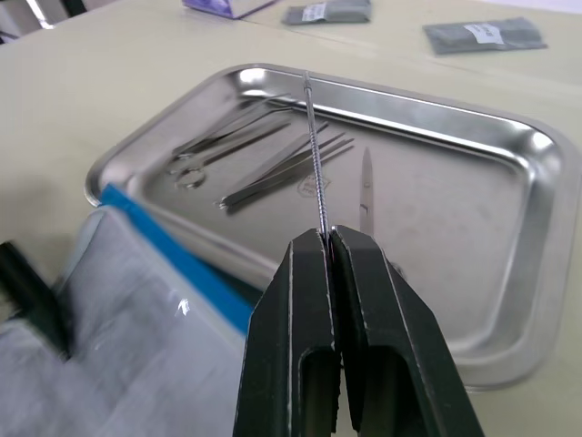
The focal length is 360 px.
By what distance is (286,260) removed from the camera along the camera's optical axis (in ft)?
0.25

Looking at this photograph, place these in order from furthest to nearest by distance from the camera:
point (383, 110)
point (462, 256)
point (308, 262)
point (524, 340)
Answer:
1. point (383, 110)
2. point (462, 256)
3. point (524, 340)
4. point (308, 262)

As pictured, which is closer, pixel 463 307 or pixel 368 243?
pixel 368 243

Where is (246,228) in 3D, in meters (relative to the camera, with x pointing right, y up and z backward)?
(-0.026, -0.008, -0.212)

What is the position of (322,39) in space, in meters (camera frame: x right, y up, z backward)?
(0.035, 0.201, -0.406)

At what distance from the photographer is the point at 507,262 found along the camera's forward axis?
187 mm

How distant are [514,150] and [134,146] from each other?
0.921ft

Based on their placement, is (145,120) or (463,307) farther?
(145,120)

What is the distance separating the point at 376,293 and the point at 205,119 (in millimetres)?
274

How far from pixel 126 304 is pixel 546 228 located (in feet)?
0.71

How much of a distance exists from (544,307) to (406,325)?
0.13 metres

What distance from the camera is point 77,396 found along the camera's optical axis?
156 mm

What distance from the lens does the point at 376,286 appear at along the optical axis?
0.07m

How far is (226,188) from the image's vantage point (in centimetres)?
24.3

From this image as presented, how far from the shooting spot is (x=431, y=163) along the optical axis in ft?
0.81

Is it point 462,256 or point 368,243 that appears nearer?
point 368,243

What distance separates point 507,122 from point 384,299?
246 millimetres

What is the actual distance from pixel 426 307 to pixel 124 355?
14.3cm

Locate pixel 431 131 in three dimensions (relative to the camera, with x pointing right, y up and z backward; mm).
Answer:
(108, 65, -274)

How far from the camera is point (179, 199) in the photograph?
0.24 meters

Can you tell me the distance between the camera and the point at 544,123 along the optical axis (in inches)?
10.33

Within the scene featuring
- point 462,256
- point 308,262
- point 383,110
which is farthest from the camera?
point 383,110

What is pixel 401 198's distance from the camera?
0.740 feet
